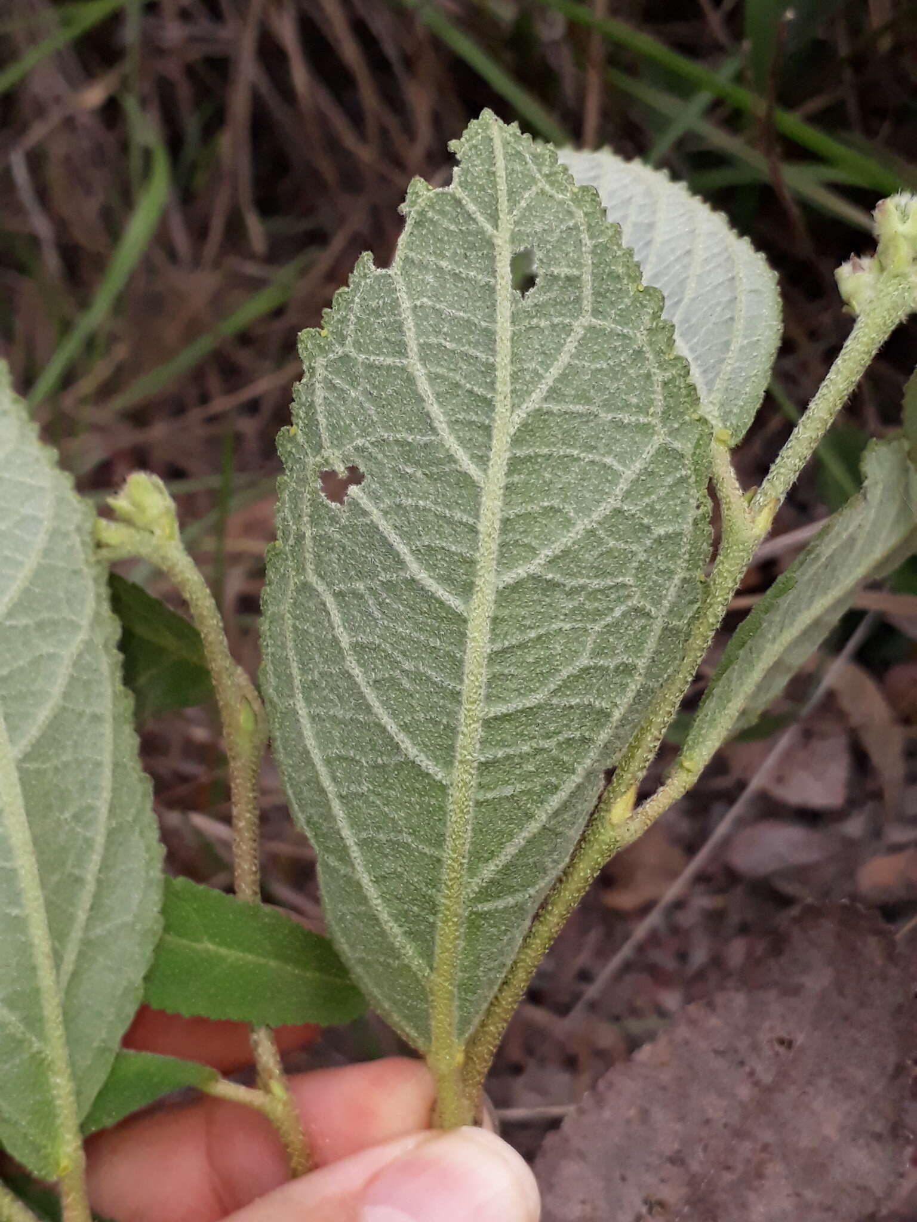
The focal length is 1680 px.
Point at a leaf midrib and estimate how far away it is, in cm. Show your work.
Location: (473, 637)
Edge pixels: (444, 1062), (495, 123)
Size in the image = sqrt((495 - 444)**2 + (1062 - 123)**2) = 940 px
True size ~ 9.6 cm
Depth = focal length * true size / size in the image = 1680 * 9.6 / 940 = 17.2 cm
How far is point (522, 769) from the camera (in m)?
0.174
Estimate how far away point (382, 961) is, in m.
0.188
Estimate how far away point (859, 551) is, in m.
0.181
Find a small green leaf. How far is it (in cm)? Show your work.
Location: (476, 566)
Edge pixels: (417, 1042), (535, 148)
Size in the image = sqrt((535 - 417)**2 + (1042 - 148)**2) = 902 px
True size ~ 9.0 cm
Depth = focal length * true size / size in the image = 1680 * 9.0 / 902 = 16.8 cm
